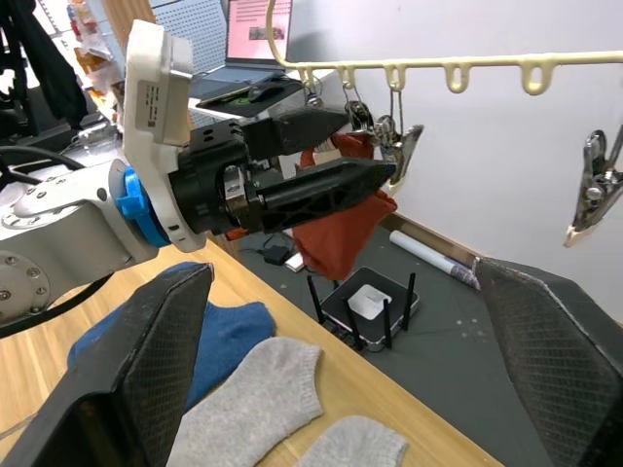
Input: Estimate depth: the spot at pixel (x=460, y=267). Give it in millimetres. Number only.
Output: 1217
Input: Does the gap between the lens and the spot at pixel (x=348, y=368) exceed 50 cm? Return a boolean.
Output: false
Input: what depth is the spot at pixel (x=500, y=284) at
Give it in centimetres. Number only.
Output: 9.1
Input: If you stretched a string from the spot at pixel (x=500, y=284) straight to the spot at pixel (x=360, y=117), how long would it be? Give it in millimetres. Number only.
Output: 151
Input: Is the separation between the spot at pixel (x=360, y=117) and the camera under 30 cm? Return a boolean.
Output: true
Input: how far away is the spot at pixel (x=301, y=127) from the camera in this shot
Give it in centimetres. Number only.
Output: 24.3
